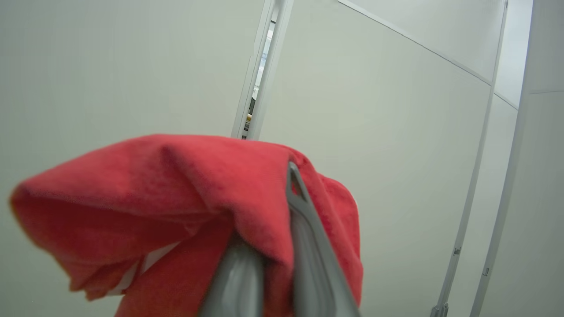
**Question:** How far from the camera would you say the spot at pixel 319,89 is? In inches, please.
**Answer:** roughly 26.6 in

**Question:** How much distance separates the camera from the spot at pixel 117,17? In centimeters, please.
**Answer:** roughly 48.6 cm

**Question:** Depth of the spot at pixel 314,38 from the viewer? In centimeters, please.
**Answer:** roughly 65.2 cm

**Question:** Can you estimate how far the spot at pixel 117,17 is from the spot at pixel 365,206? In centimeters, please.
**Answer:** roughly 91.0 cm

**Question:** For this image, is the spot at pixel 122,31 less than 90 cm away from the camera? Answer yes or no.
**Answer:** yes

